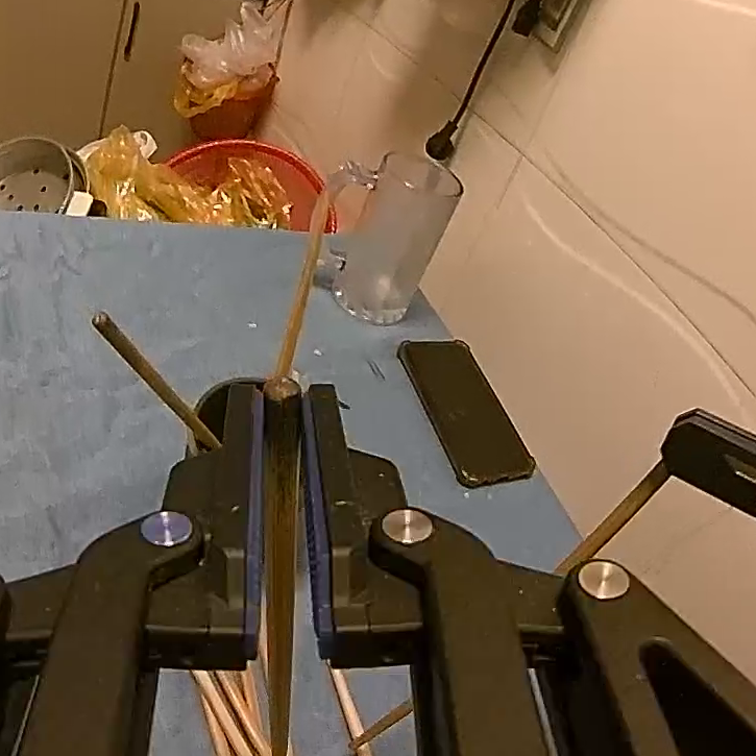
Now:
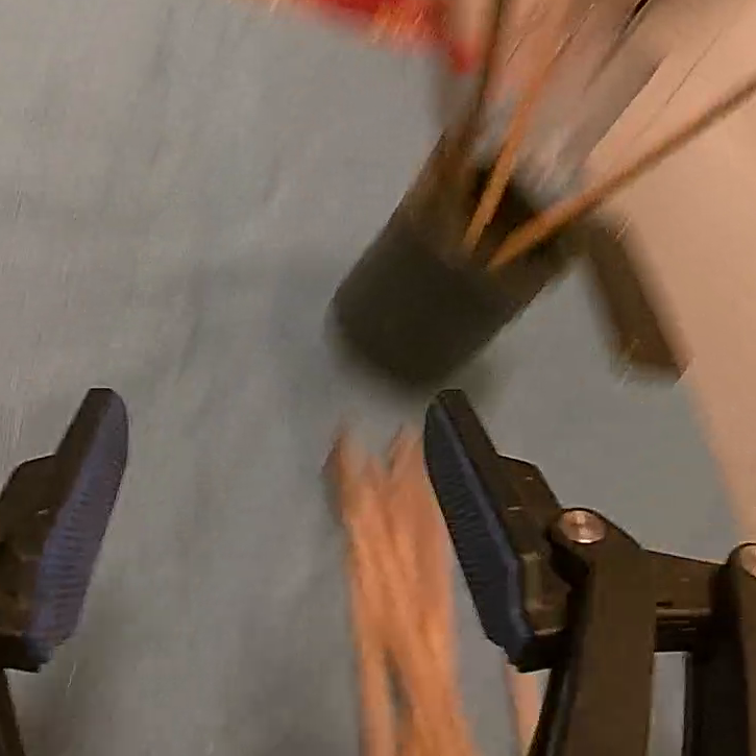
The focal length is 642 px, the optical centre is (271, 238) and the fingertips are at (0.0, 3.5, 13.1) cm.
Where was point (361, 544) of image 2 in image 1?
[208, 690]
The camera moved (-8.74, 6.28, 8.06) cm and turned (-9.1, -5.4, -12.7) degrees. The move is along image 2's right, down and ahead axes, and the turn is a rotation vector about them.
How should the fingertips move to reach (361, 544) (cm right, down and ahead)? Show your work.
Same point in image 1: (208, 690)
Lens distortion: too large to triangulate
Depth ≈ 23.2 cm
Right of the camera ≈ 3.5 cm
Down from the camera ≈ 12.1 cm
From the fingertips = (right, down, depth) - fingertips = (3.5, 12.1, 23.2) - (0.0, 3.5, 13.1) = (3.5, 8.6, 10.1) cm
Between the fingers? no
